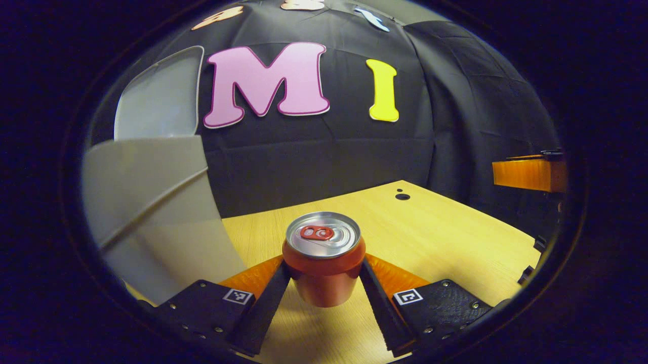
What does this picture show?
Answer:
It shows a wide-angle view of a gripper at a red drink can over a wooden table, with colourful letters on a dark backdrop.
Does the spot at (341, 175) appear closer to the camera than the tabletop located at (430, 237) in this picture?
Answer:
No
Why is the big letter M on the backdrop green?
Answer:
The letter M is actually pink, not green.
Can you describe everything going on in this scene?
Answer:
A gripper with black and orange fingers is positioned around a red drink can above a light wooden table. Behind it hangs dark fabric decorated with colourful letters, including a pink M and a yellow I. A pale grey object stands on the left, and an orange piece juts in from the right.
